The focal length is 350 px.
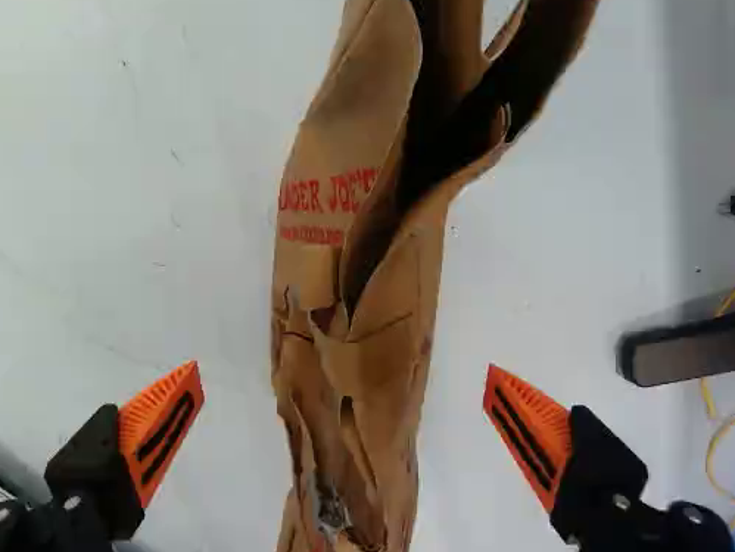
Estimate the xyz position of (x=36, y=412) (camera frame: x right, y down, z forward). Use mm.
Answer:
(-438, 181, 418)

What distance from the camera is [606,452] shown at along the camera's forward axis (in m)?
0.118

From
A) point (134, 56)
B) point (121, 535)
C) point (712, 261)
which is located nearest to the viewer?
point (121, 535)

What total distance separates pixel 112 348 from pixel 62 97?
29.2 cm

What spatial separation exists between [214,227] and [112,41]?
218 millimetres

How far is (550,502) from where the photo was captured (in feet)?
0.404

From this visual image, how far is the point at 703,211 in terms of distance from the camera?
48.0cm

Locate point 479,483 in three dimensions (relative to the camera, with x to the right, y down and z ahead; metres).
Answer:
(0.165, 0.309, 0.512)

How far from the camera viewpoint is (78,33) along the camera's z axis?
0.361 metres

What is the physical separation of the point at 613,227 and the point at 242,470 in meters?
0.589

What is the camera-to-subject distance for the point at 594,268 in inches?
18.71

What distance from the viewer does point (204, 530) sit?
473 millimetres

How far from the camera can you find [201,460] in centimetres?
45.5

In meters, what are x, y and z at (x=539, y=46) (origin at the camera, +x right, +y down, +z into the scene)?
(0.044, -0.059, 0.096)

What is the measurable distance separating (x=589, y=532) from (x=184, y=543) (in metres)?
0.599

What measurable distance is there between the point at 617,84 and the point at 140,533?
865 mm

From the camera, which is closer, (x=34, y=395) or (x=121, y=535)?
(x=121, y=535)

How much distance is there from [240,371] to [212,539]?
27.5 cm

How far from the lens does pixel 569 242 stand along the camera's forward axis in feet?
1.525

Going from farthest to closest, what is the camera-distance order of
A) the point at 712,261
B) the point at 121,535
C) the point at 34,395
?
the point at 712,261
the point at 34,395
the point at 121,535

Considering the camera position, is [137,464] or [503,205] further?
[503,205]

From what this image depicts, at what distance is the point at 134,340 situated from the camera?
16.49 inches

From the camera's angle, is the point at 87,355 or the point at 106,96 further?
the point at 87,355
